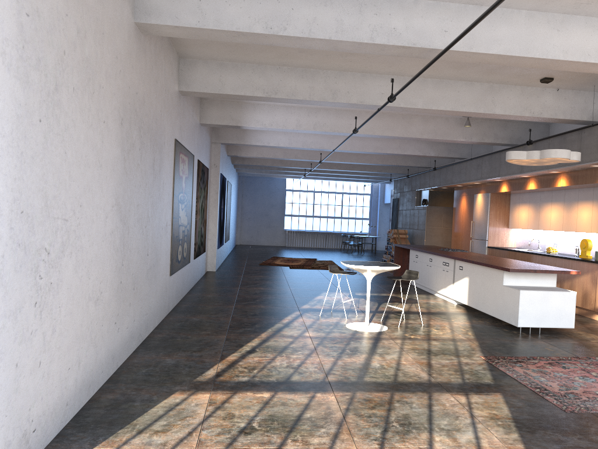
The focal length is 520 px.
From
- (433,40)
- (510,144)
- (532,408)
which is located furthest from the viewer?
(510,144)

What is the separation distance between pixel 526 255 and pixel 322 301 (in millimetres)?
4994

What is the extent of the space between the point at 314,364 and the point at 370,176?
56.5 ft

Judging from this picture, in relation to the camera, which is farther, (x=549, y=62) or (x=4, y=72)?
(x=549, y=62)

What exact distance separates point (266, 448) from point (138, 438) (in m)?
0.90

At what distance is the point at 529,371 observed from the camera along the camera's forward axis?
5.70 meters

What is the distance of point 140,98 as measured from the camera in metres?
5.61

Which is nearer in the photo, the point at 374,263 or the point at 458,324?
the point at 374,263

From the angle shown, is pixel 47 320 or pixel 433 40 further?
pixel 433 40

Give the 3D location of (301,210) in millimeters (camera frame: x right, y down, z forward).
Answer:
(-1030, -1358, 27416)

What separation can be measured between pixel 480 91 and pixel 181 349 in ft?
20.6

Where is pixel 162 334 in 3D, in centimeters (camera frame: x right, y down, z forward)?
(-204, 127, 663)

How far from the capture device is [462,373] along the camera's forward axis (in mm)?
5534

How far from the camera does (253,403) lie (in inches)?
172

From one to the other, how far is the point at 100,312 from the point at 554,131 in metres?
10.6

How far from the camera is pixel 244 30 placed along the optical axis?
5.33 m

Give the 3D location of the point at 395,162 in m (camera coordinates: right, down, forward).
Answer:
(2.51, -2.47, 17.38)

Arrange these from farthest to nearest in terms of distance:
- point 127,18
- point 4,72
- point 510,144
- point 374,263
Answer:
point 510,144
point 374,263
point 127,18
point 4,72

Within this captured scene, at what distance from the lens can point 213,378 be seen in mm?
4974

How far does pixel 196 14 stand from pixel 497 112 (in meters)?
5.45

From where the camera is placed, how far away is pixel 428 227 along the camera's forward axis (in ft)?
56.2

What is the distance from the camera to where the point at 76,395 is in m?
3.96

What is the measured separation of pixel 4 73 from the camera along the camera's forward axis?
266cm
